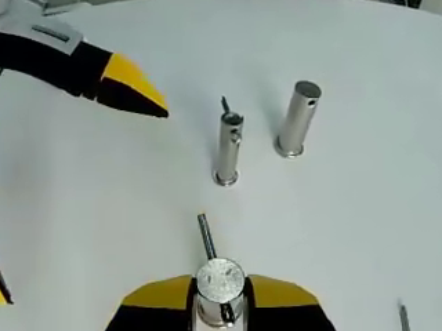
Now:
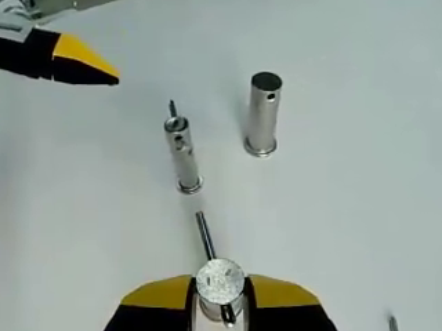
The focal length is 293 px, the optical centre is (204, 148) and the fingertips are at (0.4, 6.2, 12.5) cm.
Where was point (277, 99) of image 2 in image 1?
[315, 106]
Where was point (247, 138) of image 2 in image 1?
[278, 140]
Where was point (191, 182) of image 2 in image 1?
[228, 175]
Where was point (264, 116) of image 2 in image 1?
[300, 121]
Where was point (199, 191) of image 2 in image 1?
[233, 184]
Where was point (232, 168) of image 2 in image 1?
[259, 168]
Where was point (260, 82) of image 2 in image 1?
[303, 89]
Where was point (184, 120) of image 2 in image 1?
[239, 117]
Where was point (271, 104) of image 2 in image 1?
[309, 109]
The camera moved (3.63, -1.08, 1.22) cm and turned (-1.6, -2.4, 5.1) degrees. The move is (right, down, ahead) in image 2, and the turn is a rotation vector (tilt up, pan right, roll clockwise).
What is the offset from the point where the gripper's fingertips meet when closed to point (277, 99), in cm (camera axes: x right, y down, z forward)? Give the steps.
Same point in image 1: (315, 106)
Lens distortion: too large to triangulate
Depth ≈ 17.8 cm
Right of the camera ≈ 4.6 cm
Down from the camera ≈ -3.0 cm
Offset = (right, down, depth) - fingertips = (4.6, -3.0, 17.8) - (0.4, 6.2, 12.5) = (4.2, -9.2, 5.3) cm
Would the fingertips close on that exact spot? no
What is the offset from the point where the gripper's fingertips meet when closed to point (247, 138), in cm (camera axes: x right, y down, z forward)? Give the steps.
Same point in image 1: (278, 140)
Lens distortion: small
With the camera's turn undone = (278, 140) rotated by (1.6, 2.4, -5.1) degrees = (290, 124)
Disparity in x = 290 - 247 = 43 px
Pixels from centre = 290 - 204 = 86 px
Depth = (focal length × move right - pixels from centre × move ahead) / disparity = (293 × 3.63 - 86 × 1.22) / 43 = (1063.59 - 104.92) / 43 = 958.67 / 43 = 22.3 cm
Right of the camera = (x - centre x) × depth / focal length = (247 - 204) × 22.3 / 293 = 3.3 cm
Down from the camera = (y - centre y) × depth / focal length = (138 - 148) × 22.3 / 293 = -0.8 cm
Offset = (right, down, depth) - fingertips = (3.3, -0.8, 22.3) - (0.4, 6.2, 12.5) = (2.9, -7.0, 9.8) cm
Would the fingertips close on that exact spot? no
